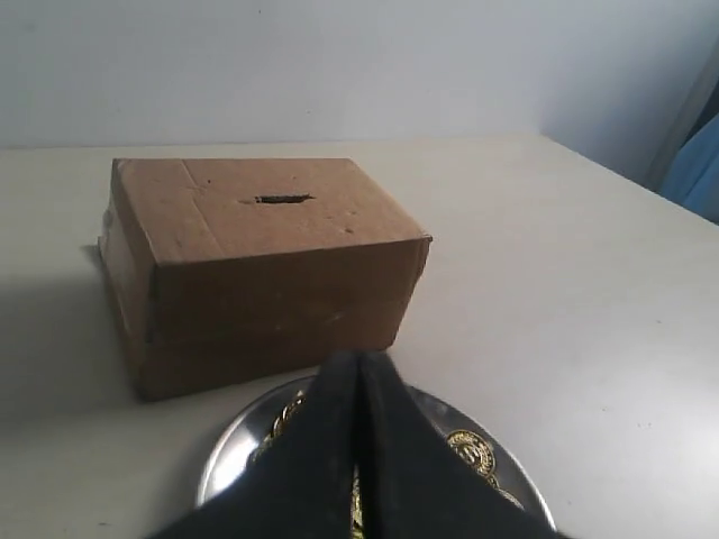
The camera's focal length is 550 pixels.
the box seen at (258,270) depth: 13 inches.
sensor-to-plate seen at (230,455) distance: 12 inches.
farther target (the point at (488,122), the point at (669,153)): The point at (669,153).
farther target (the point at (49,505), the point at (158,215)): The point at (158,215).
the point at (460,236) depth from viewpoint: 25 inches.
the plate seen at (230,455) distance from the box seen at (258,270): 4 inches.
